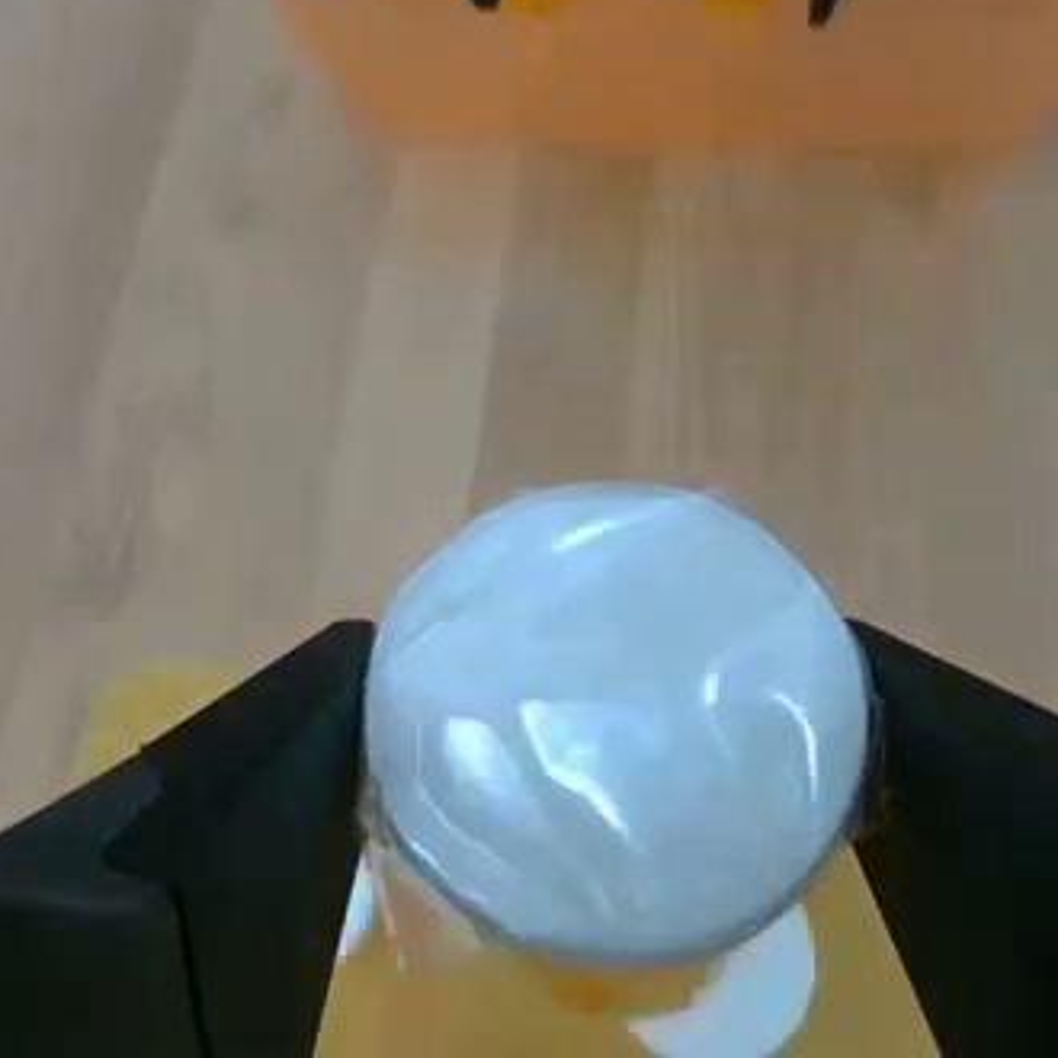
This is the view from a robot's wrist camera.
Input: If the robot picked up the orange bin at (633, 62), which way would it have to carry it in the image to reach the white cap at (617, 694), down or up?
a) up
b) down
Output: b) down
Input: Benchmarked against the orange bin at (633, 62), is the white cap at (617, 694) farther or closer from the viewer's standpoint?
a) closer
b) farther
Output: a) closer
Input: Is the white cap at (617, 694) less than 30 mm wide?
a) Yes
b) No
Output: b) No
